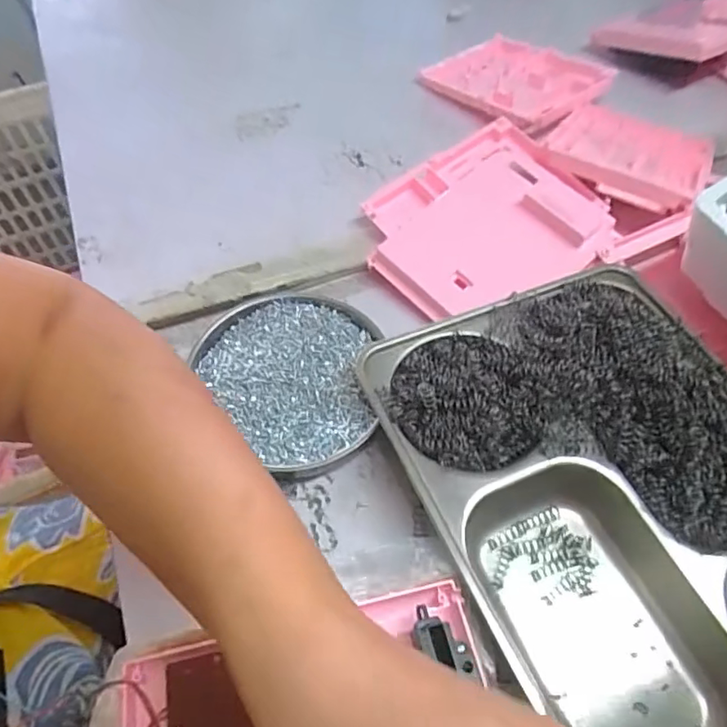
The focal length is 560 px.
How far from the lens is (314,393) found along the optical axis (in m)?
0.38

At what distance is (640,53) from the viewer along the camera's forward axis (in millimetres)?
575

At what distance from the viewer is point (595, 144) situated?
0.50 metres

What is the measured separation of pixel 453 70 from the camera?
576 millimetres

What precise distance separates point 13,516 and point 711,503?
1.514 ft

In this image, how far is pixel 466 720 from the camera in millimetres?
145

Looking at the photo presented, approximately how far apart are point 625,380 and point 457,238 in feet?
0.65

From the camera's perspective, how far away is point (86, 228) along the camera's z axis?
0.47m

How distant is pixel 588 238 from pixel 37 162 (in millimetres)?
1143

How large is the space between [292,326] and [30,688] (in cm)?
26.6

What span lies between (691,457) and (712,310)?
143mm

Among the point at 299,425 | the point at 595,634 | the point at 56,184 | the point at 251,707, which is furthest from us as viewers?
the point at 56,184

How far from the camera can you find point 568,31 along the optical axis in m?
0.87

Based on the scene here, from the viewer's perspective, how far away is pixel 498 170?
1.510 feet

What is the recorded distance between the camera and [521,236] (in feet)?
1.48

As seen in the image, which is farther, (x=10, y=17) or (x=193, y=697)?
(x=10, y=17)

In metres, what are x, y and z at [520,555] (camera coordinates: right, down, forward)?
(0.091, 0.110, 0.325)

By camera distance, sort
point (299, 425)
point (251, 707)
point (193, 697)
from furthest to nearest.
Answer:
point (299, 425)
point (193, 697)
point (251, 707)

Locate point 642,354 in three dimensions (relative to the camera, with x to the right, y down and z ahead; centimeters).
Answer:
(16.6, -0.6, 33.6)

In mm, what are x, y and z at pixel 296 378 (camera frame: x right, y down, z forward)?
(-45, 10, 381)

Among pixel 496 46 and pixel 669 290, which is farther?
pixel 496 46

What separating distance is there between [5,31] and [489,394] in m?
1.47
